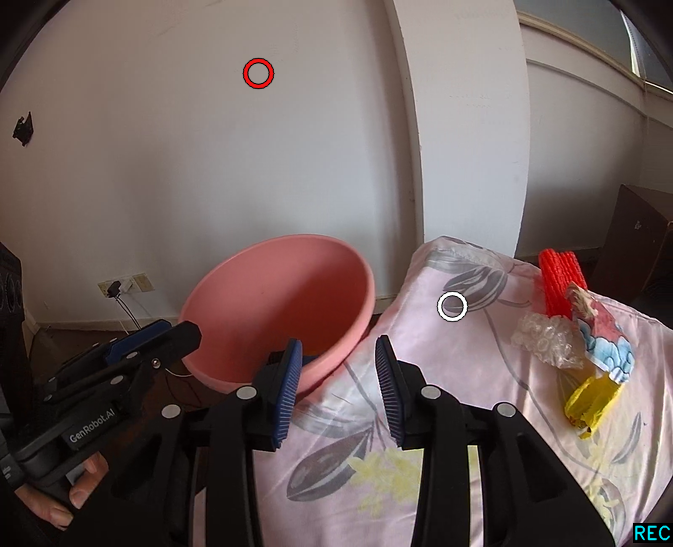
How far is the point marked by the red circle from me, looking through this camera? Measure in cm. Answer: About 43.4 centimetres from the camera.
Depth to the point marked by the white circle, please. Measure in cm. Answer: I'd estimate 24.9 centimetres.
